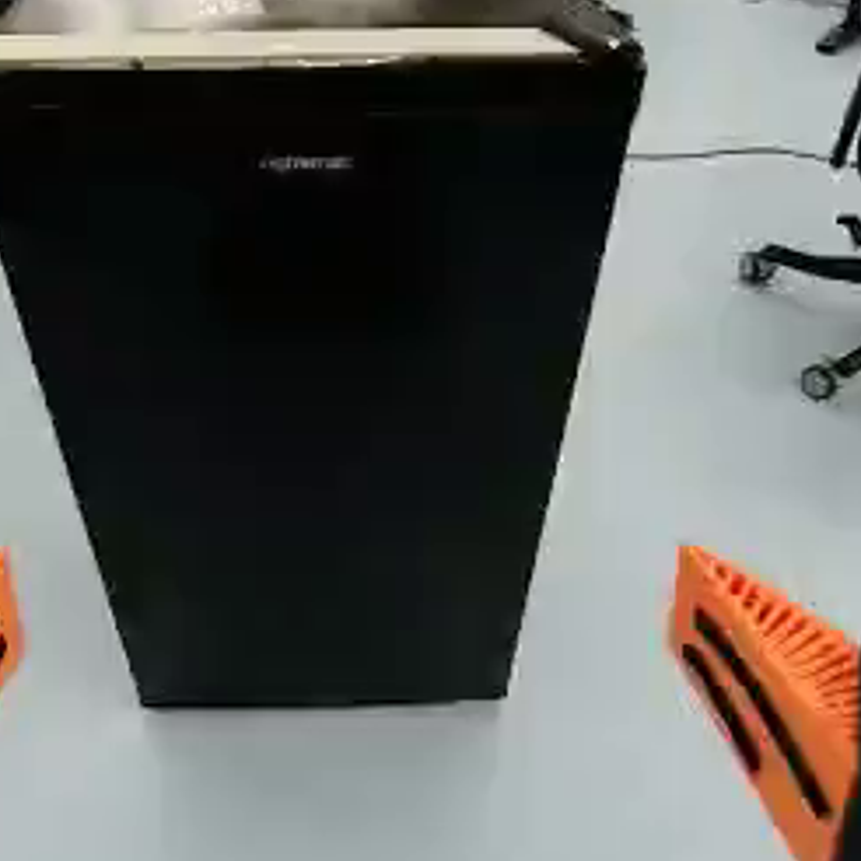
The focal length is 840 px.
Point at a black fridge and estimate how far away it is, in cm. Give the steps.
Location: (295, 386)
Opposite edges: (19, 316), (589, 316)
Size in pixels = 589 - 19 = 570 px
Real size ~ 45.7 cm
Depth = focal length * real size / size in pixels = 840 * 45.7 / 570 = 67.3 cm
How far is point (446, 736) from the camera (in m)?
1.01
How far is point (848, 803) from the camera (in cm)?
11.7
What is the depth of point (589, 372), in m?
1.55
